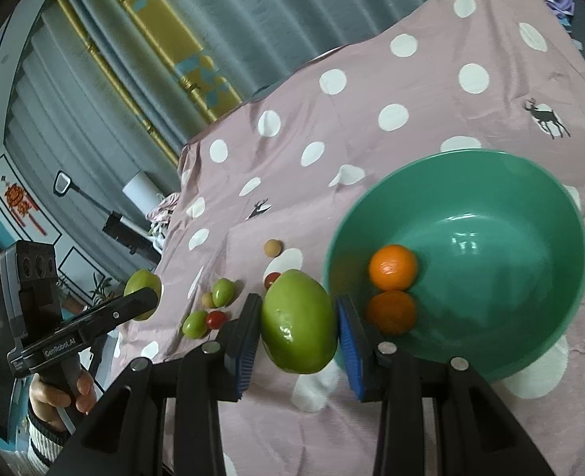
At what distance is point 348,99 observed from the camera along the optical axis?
1.607 feet

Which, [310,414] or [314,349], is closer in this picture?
[314,349]

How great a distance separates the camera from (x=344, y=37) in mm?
720

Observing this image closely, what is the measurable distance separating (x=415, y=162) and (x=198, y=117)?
3.740 ft

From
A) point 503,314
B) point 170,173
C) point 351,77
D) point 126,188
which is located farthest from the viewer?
point 170,173

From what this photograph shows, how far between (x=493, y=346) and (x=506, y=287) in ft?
0.176

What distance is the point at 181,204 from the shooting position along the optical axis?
73.8 cm

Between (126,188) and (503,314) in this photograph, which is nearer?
(503,314)

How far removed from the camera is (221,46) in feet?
2.501

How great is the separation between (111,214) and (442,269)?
1624 millimetres

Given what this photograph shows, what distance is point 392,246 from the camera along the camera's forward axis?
20.8 cm

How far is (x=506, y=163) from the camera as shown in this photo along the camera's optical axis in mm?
145

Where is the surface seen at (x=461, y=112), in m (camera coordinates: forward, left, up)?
(0.326, -0.307, 0.230)

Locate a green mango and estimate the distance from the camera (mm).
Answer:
(298, 322), 96 mm

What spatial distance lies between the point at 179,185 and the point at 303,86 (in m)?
1.053

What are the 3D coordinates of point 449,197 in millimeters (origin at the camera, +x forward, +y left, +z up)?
(210, -159, 41)

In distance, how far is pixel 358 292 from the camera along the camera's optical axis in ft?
0.687

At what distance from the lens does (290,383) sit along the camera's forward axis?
0.208m
